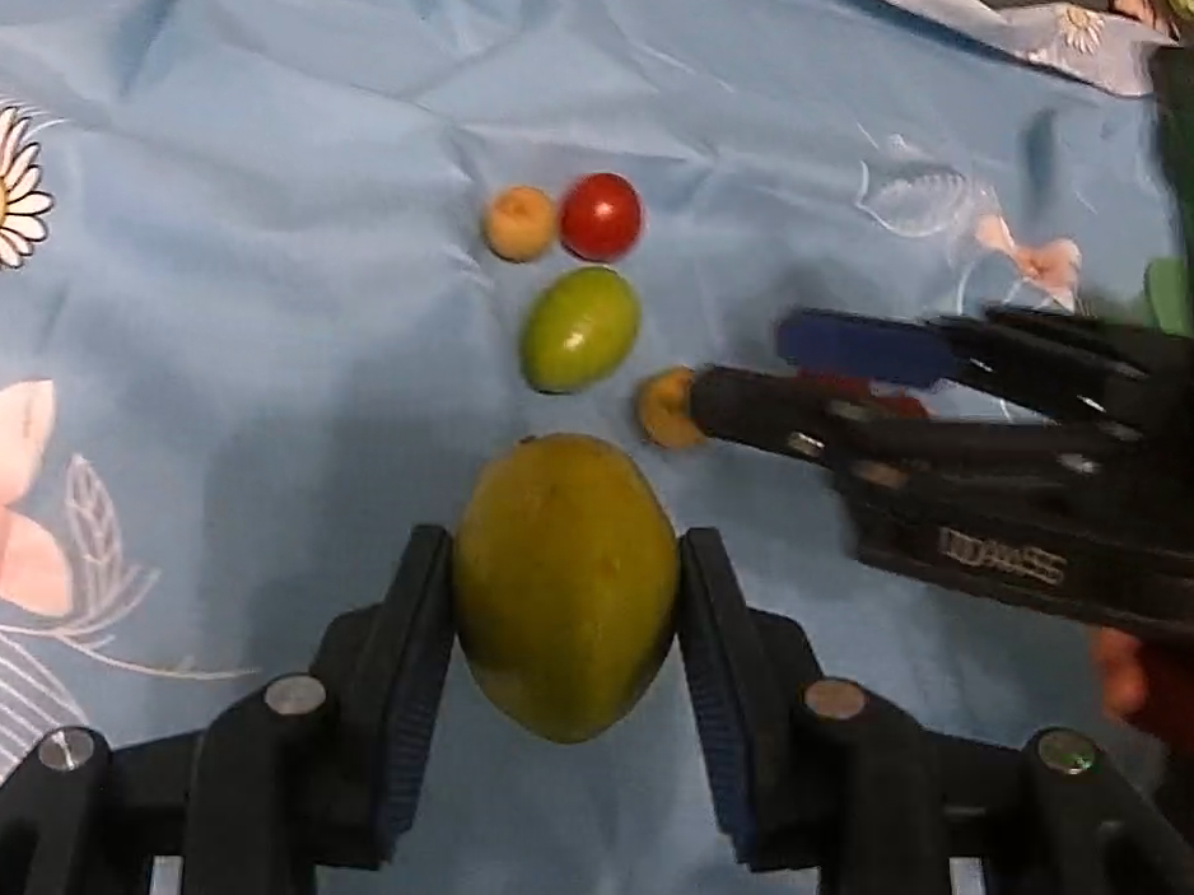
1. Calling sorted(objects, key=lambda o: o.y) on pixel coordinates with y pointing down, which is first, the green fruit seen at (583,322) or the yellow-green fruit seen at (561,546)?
the green fruit
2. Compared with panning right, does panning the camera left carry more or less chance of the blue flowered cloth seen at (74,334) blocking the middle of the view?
more
